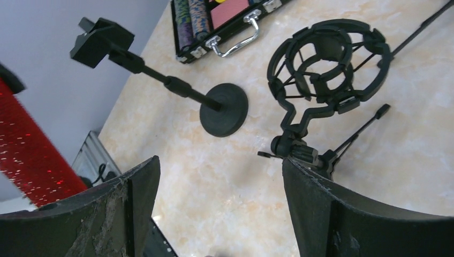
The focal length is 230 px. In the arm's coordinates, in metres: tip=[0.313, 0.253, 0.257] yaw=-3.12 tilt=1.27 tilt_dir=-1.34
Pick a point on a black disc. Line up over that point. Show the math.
Black disc: pixel (222, 121)
Where the gripper would land: (313, 189)
Error right in the image ≈ -0.146 m
Error up in the image ≈ 0.131 m
Image right, in the arm's axes = (cos(yaw), sin(yaw)) = (cos(-3.12), sin(-3.12)) = (-1.000, -0.022)
Image up, in the arm's axes = (-sin(yaw), cos(yaw)) = (0.022, -1.000)
Move = error right × image right + error up × image up = -0.146 × (-1.000, -0.022) + 0.131 × (0.022, -1.000) = (0.149, -0.128) m
Target = tip + move = (0.313, 0.253) + (0.149, -0.128) = (0.462, 0.125) m
Distance to move = √(0.149² + (-0.128)²) = 0.196 m
Already lined up (within 0.02 m)? 0.196 ≥ 0.02, so no
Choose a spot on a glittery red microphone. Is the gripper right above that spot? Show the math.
Glittery red microphone: pixel (35, 167)
Where the gripper would land: (313, 189)
Error right in the image ≈ -0.143 m
Error up in the image ≈ 0.002 m
Image right, in the arm's axes = (cos(yaw), sin(yaw)) = (cos(-3.12), sin(-3.12)) = (-1.000, -0.022)
Image up, in the arm's axes = (-sin(yaw), cos(yaw)) = (0.022, -1.000)
Move = error right × image right + error up × image up = -0.143 × (-1.000, -0.022) + 0.002 × (0.022, -1.000) = (0.143, 0.001) m
Target = tip + move = (0.313, 0.253) + (0.143, 0.001) = (0.456, 0.254) m
Distance to move = √(0.143² + 0.001²) = 0.143 m
Lined up (within 0.02 m)? 0.143 ≥ 0.02, so no
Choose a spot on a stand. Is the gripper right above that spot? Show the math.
Stand: pixel (106, 39)
Where the gripper would land: (313, 189)
Error right in the image ≈ -0.129 m
Error up in the image ≈ 0.139 m
Image right, in the arm's axes = (cos(yaw), sin(yaw)) = (cos(-3.12), sin(-3.12)) = (-1.000, -0.022)
Image up, in the arm's axes = (-sin(yaw), cos(yaw)) = (0.022, -1.000)
Move = error right × image right + error up × image up = -0.129 × (-1.000, -0.022) + 0.139 × (0.022, -1.000) = (0.132, -0.136) m
Target = tip + move = (0.313, 0.253) + (0.132, -0.136) = (0.445, 0.117) m
Distance to move = √(0.132² + (-0.136)²) = 0.190 m
Lined up (within 0.02 m)? 0.190 ≥ 0.02, so no
